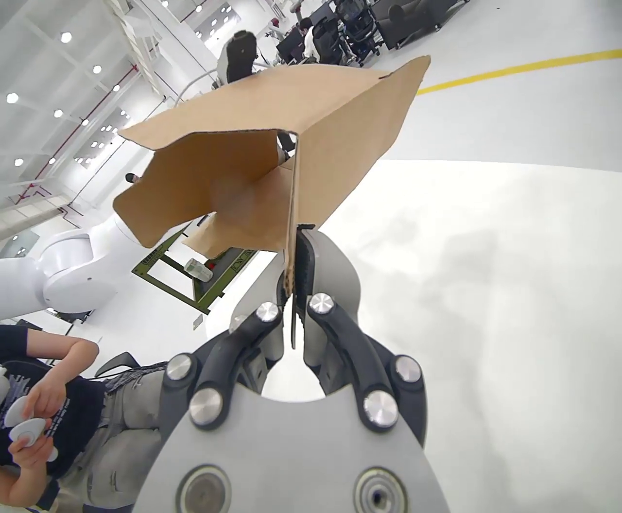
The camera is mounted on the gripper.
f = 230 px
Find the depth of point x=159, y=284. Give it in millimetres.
Around 1050 millimetres
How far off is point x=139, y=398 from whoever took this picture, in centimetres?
Around 70.6 centimetres
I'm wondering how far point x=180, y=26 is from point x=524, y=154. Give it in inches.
Around 216.1 inches
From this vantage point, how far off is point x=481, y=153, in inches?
Around 45.2 inches
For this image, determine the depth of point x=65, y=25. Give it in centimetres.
Around 292.2 centimetres
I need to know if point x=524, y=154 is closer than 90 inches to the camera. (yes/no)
Yes
